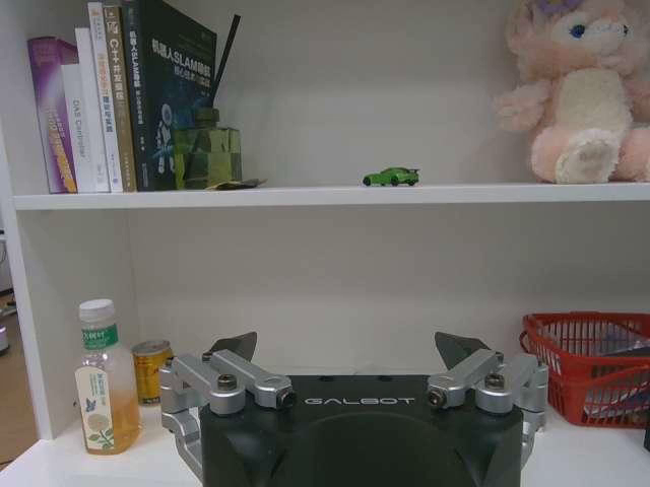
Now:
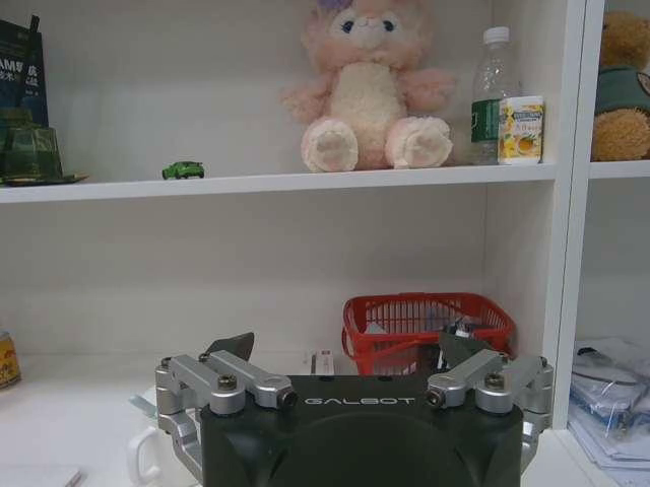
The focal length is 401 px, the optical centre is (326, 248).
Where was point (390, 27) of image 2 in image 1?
[626, 32]
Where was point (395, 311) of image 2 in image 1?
[568, 331]
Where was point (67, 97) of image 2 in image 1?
[234, 99]
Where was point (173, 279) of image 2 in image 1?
[328, 290]
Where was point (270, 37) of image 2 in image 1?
[459, 41]
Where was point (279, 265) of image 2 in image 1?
[445, 278]
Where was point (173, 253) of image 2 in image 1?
[331, 262]
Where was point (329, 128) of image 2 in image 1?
[597, 136]
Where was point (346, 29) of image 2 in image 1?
[576, 34]
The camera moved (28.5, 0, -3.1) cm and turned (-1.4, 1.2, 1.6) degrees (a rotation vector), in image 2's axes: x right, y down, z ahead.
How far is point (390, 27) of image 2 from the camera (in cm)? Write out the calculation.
Same point in image 1: (626, 32)
Lens distortion: small
Without the rotation = (626, 32) rotated by (1.4, -1.2, -1.6) degrees = (611, 14)
Disparity in x = 611 - 390 = 221 px
Pixels from centre = 611 - 326 = 285 px
Depth = (focal length * move right - pixels from centre * move ahead) / disparity = (401 * 28.5 - 285 * (-3.1)) / 221 = (11428.5 - (-883.5)) / 221 = 12312 / 221 = 55.7 cm
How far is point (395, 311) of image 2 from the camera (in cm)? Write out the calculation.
Same point in image 1: (568, 331)
Lens distortion: small
Without the rotation = (568, 331) rotated by (1.4, -1.2, -1.6) degrees = (558, 313)
Disparity in x = 558 - 395 = 163 px
Pixels from centre = 558 - 326 = 232 px
Depth = (focal length * move right - pixels from centre * move ahead) / disparity = (401 * 28.5 - 232 * (-3.1)) / 163 = (11428.5 - (-719.2)) / 163 = 12147.7 / 163 = 74.5 cm
